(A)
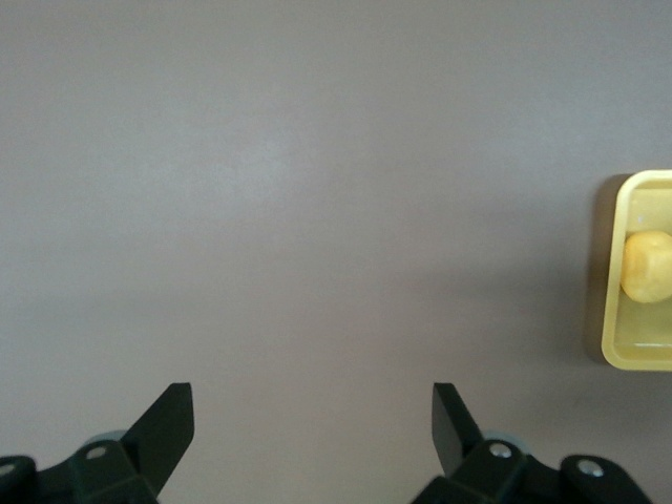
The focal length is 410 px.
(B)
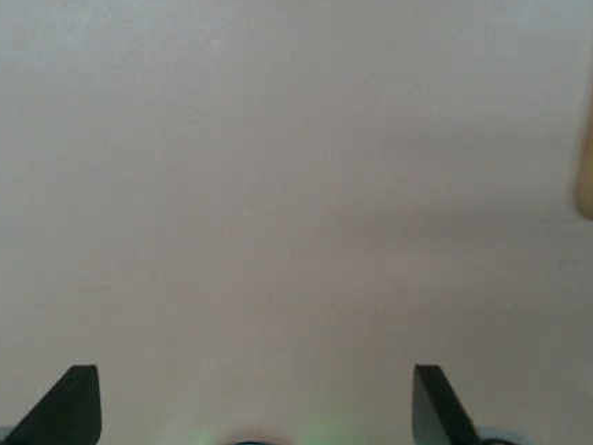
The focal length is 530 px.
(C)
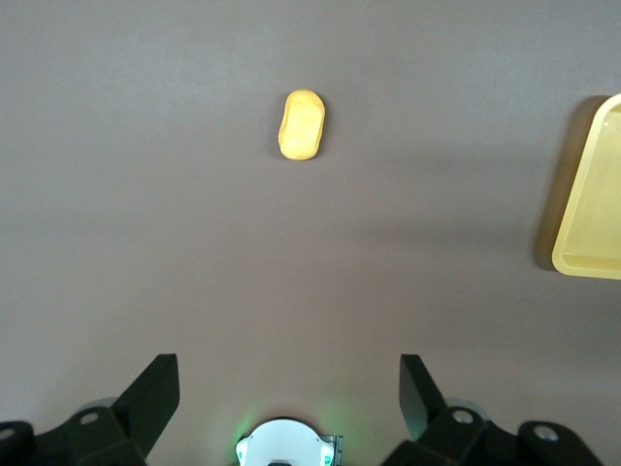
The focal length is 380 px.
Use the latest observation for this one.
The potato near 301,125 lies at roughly 49.9 cm from the camera.
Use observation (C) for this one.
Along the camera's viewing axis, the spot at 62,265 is 63.4 cm out.
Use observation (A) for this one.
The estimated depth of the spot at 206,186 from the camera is 58.3 cm.
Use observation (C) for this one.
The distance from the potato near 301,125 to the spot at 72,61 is 34.3 cm.
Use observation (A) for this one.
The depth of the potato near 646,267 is 50.8 cm.
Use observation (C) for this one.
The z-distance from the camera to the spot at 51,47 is 52.5 cm.
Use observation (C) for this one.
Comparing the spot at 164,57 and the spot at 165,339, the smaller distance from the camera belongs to the spot at 164,57.
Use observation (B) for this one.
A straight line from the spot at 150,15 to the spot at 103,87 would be 9.8 cm long.
